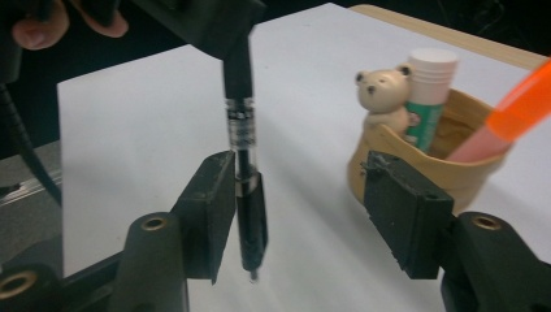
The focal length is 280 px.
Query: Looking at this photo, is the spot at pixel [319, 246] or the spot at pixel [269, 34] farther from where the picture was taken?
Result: The spot at pixel [269, 34]
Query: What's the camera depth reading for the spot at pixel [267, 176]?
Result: 24.2 cm
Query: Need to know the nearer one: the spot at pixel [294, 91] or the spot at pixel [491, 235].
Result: The spot at pixel [491, 235]
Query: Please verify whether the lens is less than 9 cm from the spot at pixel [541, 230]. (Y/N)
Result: N
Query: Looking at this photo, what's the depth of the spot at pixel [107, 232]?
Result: 21.3 cm
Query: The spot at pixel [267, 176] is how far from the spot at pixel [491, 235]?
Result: 18.9 cm
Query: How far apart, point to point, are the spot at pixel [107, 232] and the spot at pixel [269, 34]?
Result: 37.6 cm
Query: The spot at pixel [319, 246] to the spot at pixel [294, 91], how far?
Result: 19.9 cm
